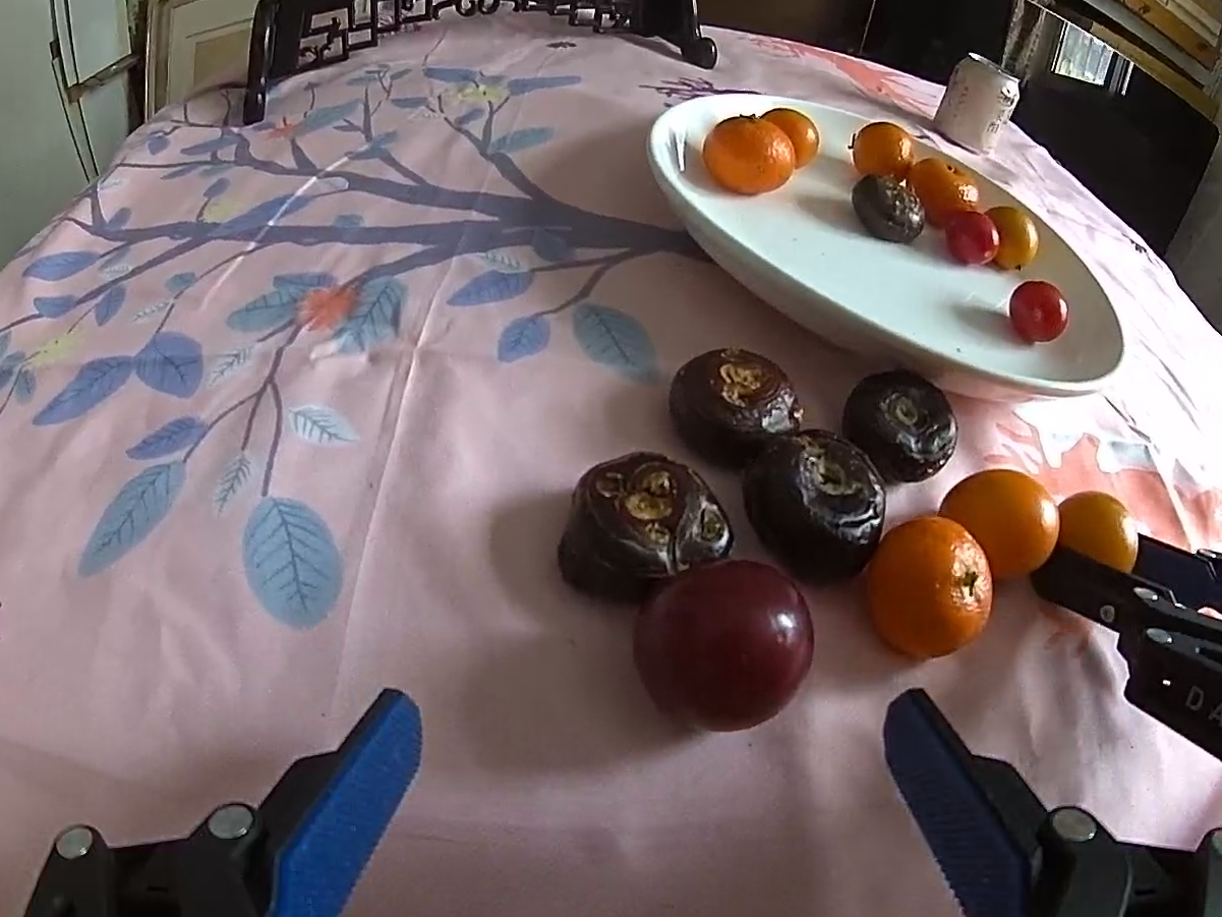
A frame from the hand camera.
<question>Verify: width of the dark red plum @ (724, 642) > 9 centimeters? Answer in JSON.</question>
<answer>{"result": false}</answer>
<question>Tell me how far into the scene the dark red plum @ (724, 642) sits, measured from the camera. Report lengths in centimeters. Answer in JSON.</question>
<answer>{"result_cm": 12.3}</answer>
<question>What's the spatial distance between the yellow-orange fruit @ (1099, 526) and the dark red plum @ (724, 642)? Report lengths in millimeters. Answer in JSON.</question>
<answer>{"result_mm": 141}</answer>
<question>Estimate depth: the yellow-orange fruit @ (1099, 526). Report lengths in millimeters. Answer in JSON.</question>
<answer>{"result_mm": 167}</answer>
